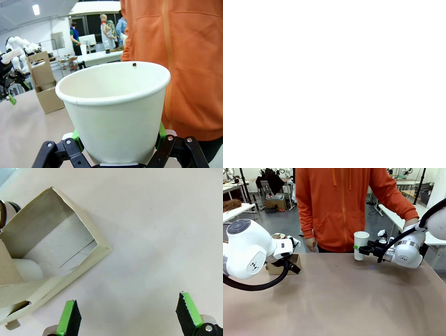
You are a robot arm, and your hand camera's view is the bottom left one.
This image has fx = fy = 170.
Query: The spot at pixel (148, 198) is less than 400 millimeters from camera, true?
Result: Yes
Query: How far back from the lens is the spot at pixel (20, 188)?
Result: Approx. 289 millimeters
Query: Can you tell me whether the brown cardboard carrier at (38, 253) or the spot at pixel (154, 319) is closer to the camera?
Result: The spot at pixel (154, 319)
